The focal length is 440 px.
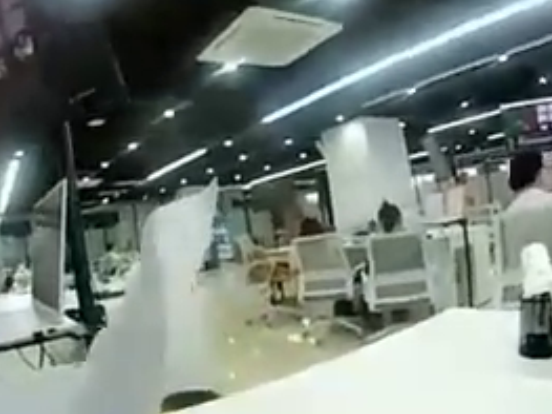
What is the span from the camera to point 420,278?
301.1 centimetres

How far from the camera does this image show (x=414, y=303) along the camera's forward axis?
3.014 meters

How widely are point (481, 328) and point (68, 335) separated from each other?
2.708ft

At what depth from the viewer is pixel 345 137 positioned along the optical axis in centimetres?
566.0

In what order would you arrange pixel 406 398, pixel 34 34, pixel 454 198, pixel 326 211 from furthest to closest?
pixel 326 211
pixel 454 198
pixel 34 34
pixel 406 398

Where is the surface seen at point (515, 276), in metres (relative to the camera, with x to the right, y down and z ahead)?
(1.344, 0.337, 2.152)

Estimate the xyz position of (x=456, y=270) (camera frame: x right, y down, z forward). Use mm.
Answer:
(1591, 498, 3578)

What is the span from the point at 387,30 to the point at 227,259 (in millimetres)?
2917

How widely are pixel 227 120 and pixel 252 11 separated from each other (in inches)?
92.10

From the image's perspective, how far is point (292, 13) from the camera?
9.821ft

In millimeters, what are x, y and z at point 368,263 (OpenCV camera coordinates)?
(690, 398, 3186)

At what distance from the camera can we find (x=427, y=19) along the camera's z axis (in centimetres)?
376.3

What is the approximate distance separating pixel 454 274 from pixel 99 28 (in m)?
3.557

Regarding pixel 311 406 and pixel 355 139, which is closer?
pixel 311 406

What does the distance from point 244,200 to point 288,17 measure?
2437mm

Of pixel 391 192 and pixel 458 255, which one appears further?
pixel 391 192

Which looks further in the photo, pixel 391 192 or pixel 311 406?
pixel 391 192

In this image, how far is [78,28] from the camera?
64.0 cm

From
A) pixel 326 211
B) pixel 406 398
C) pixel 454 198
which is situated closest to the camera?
pixel 406 398

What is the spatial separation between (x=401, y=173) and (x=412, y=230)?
9.838ft

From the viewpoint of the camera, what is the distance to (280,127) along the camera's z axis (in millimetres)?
5383

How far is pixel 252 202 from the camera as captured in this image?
506.7 centimetres

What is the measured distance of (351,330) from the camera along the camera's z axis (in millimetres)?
3649
